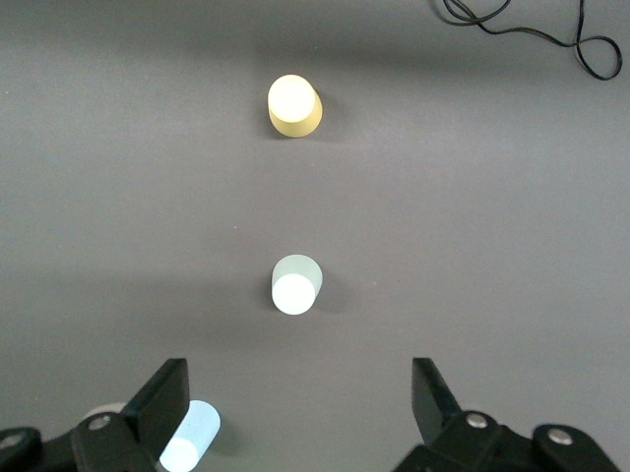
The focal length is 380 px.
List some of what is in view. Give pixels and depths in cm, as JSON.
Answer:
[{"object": "yellow cup", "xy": [293, 106], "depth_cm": 46.3}]

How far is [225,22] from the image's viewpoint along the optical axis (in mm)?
529

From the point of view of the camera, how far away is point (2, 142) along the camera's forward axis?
1.821ft

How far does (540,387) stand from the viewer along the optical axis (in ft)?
2.00

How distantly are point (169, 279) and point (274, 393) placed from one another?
0.25 m

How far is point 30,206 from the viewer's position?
0.57m

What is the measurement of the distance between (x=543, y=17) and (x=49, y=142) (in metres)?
0.73

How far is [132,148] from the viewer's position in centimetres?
55.6

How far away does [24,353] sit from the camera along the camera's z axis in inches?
23.83

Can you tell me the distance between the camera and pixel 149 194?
566 millimetres

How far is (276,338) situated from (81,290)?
313 mm

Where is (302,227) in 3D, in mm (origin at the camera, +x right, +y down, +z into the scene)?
(-23, -15, 573)

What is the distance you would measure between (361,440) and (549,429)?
1.969 feet

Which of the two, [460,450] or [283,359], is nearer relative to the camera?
[460,450]

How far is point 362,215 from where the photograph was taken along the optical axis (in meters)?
0.57

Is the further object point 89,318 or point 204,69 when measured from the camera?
point 89,318

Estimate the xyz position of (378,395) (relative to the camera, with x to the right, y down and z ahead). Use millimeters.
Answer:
(98, 257, 615)

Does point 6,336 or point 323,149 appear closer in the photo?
point 323,149
